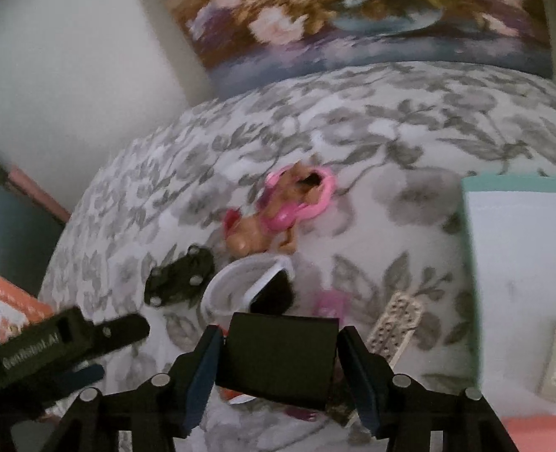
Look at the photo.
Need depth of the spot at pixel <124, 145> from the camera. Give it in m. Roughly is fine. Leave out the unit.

0.62

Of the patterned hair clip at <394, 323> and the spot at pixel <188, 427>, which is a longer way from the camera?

patterned hair clip at <394, 323>

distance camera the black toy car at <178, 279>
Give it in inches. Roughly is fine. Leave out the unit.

8

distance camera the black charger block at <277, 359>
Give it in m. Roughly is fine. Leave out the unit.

0.09

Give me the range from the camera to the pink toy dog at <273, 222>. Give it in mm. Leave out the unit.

168

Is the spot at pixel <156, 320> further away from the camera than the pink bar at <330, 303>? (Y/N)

Y

